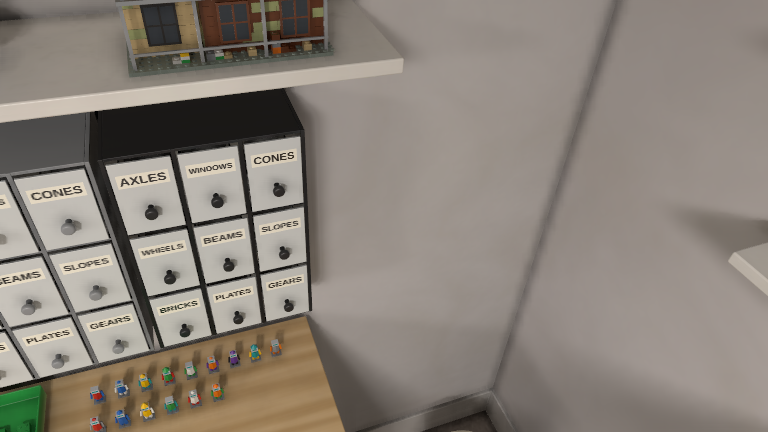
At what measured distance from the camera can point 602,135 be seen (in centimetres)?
120.4

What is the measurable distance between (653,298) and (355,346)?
74.9cm

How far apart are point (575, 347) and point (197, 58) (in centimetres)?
117.8

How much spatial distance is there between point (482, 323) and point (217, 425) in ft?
2.768

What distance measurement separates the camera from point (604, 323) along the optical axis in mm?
1319

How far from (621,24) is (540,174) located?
1.243ft

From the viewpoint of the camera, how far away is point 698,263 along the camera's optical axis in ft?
3.382

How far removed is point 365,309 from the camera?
1.427 m

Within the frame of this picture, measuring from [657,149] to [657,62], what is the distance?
16.1 cm

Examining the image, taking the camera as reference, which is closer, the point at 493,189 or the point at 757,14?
the point at 757,14

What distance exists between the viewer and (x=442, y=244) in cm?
137.4

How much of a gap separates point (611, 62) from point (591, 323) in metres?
0.618

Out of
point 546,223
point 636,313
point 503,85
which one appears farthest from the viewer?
point 546,223

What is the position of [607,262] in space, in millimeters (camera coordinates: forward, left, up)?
(1268, -505, -105)

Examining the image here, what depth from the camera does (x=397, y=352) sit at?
1607mm

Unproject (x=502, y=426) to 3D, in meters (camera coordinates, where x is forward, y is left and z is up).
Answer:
(1.921, -0.406, -0.721)

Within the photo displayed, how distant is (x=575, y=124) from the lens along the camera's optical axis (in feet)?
4.178

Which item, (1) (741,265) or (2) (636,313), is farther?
(2) (636,313)

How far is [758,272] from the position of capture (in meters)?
0.734

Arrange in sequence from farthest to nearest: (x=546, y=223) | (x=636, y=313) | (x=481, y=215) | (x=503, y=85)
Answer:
(x=546, y=223)
(x=481, y=215)
(x=636, y=313)
(x=503, y=85)

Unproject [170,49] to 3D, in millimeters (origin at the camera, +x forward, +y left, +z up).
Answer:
(681, 259, 202)

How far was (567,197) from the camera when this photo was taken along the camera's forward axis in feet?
4.461

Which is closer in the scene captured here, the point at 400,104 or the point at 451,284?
the point at 400,104
